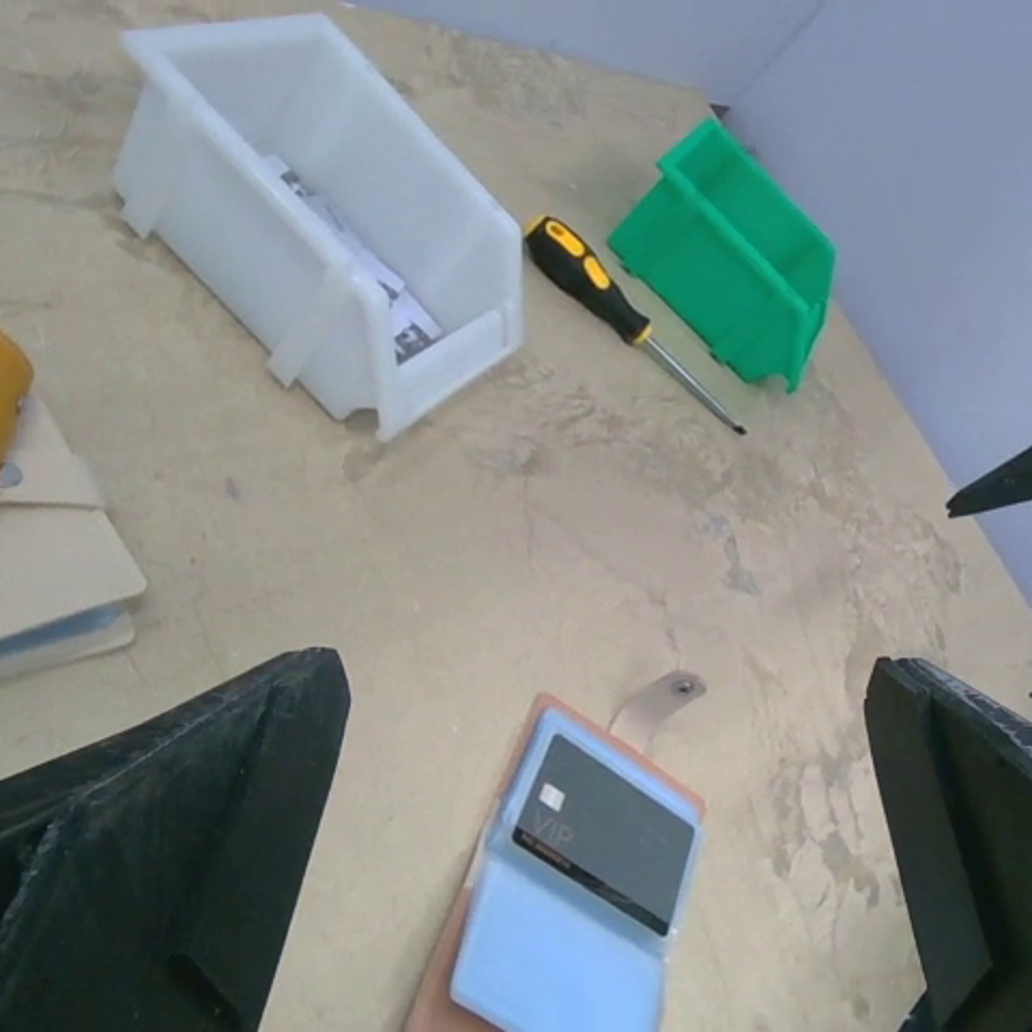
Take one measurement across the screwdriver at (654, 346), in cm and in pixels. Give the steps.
True span: about 20.1 cm
Edges: (532, 224), (743, 435)
Apparent span = sqrt((743 - 532)^2 + (435 - 224)^2) = 298 px
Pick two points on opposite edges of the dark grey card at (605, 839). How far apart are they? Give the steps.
True span: about 5.2 cm
Edges: (577, 883), (639, 789)
Apparent span = sqrt((639 - 577)^2 + (883 - 789)^2) = 113 px
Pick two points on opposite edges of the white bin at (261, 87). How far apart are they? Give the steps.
True span: about 13.3 cm
Edges: (215, 292), (409, 106)
Apparent span = sqrt((409 - 215)^2 + (292 - 106)^2) = 269 px
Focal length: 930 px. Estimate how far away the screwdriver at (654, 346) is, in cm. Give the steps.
Distance = focal length * true span / apparent span = 930 * 20.1 / 298 = 62.7 cm
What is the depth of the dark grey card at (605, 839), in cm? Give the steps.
Distance = focal length * true span / apparent span = 930 * 5.2 / 113 = 42.8 cm
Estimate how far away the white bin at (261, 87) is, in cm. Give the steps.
Distance = focal length * true span / apparent span = 930 * 13.3 / 269 = 46.0 cm
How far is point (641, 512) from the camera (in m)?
0.546
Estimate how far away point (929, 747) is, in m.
0.119
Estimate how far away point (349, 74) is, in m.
0.452
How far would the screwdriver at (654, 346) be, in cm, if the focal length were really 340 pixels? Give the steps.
Distance = focal length * true span / apparent span = 340 * 20.1 / 298 = 22.9 cm
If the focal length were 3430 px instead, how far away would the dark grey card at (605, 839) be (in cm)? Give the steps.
Distance = focal length * true span / apparent span = 3430 * 5.2 / 113 = 157.8 cm
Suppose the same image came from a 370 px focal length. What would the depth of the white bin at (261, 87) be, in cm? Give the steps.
Distance = focal length * true span / apparent span = 370 * 13.3 / 269 = 18.3 cm
